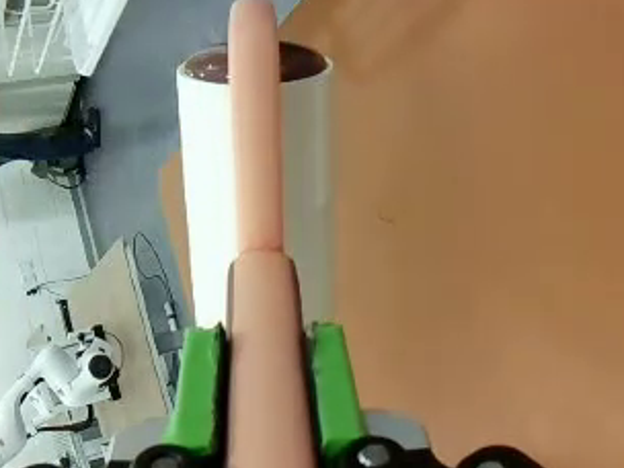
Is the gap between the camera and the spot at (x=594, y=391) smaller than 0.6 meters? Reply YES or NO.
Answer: YES
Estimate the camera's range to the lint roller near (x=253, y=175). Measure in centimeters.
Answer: Depth: 18.4 centimeters.
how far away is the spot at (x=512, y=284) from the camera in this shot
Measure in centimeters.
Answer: Somewhere near 50.2 centimeters.
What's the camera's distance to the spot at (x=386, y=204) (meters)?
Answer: 0.618 meters or so.
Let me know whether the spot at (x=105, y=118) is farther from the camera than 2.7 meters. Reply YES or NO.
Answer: YES
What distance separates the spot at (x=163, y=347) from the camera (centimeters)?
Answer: The camera is 189.2 centimeters from the spot at (x=163, y=347).
